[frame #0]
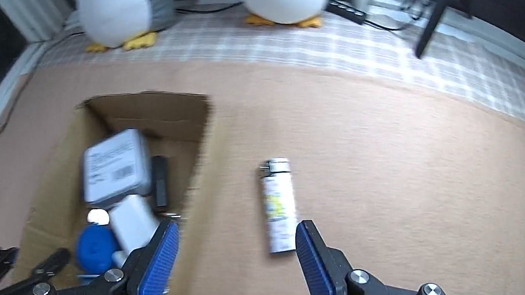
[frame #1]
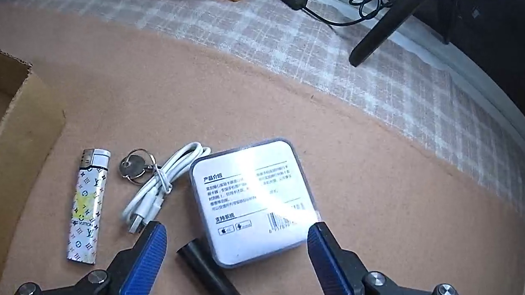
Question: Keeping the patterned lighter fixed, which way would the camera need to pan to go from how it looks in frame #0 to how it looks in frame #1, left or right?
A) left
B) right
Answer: B

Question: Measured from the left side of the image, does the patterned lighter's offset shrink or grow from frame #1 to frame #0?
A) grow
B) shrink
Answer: A

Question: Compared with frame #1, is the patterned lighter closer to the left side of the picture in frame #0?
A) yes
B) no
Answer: B

